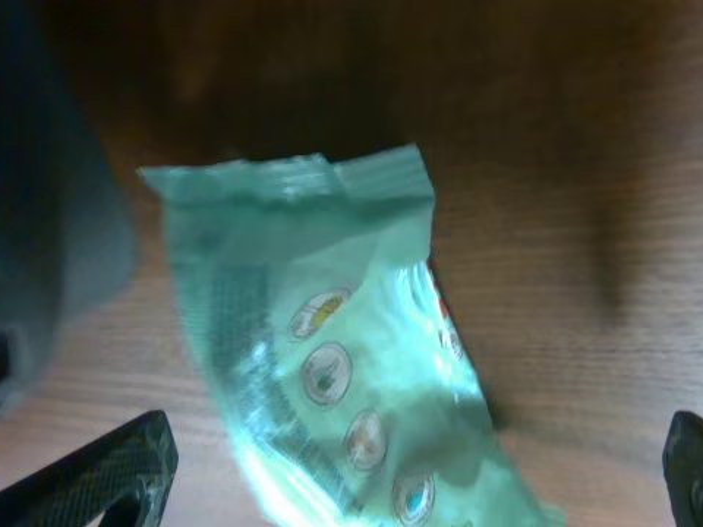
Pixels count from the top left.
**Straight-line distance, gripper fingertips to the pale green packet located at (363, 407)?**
About 0.016m.

